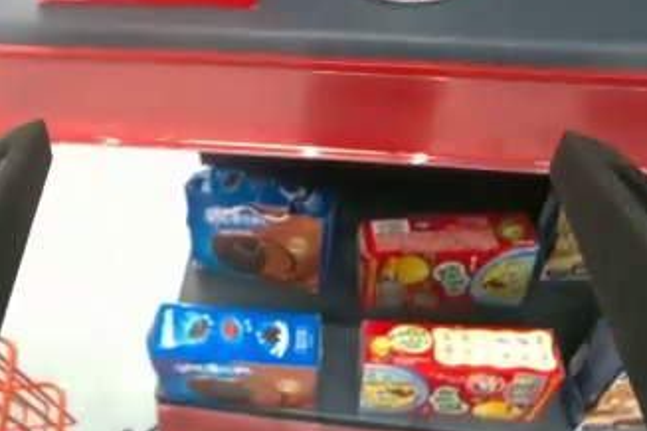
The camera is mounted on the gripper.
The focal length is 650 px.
<question>The red waffle box near column 471, row 372 — real length? Measure in centimeters.</question>
<answer>About 14.3 centimetres.</answer>
<question>Where along the depth axis is the red waffle box near column 471, row 372, counting from the camera? Measure in centimeters.</question>
<answer>About 47.4 centimetres.</answer>
